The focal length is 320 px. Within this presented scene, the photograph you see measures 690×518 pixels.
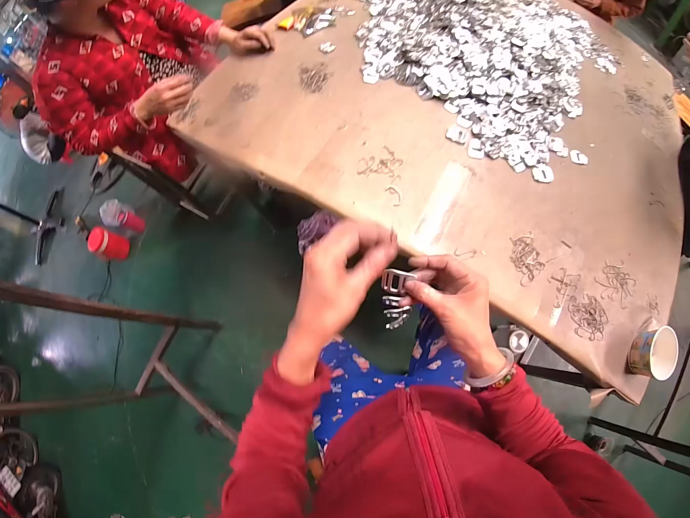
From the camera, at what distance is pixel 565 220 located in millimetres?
463

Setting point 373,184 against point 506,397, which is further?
point 373,184

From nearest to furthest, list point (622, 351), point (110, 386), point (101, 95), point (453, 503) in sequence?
1. point (453, 503)
2. point (622, 351)
3. point (101, 95)
4. point (110, 386)

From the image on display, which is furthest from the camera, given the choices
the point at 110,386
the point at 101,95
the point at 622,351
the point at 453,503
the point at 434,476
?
the point at 110,386

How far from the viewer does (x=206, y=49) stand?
2.707ft

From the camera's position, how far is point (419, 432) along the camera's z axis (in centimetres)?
28.2

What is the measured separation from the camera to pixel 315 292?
0.905 feet

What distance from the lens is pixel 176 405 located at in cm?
116.9

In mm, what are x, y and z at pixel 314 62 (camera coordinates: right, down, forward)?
(-72, -449, 622)

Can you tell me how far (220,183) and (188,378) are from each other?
958 mm

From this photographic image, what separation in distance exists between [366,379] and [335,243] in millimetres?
390

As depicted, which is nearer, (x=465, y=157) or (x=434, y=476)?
(x=434, y=476)

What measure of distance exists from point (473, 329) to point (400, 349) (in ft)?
2.612

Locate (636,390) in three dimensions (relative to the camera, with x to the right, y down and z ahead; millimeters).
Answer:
(558, 241, 368)

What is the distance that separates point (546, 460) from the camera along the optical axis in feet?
0.790

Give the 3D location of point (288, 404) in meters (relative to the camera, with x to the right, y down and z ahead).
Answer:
(-0.062, 0.157, 0.313)

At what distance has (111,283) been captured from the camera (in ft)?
4.668

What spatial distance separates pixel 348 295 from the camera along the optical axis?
0.923ft

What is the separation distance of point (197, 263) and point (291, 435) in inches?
50.80

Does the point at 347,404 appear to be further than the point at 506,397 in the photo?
Yes

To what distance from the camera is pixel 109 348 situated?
4.357 feet

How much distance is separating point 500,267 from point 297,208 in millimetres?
979

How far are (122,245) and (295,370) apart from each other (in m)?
1.628
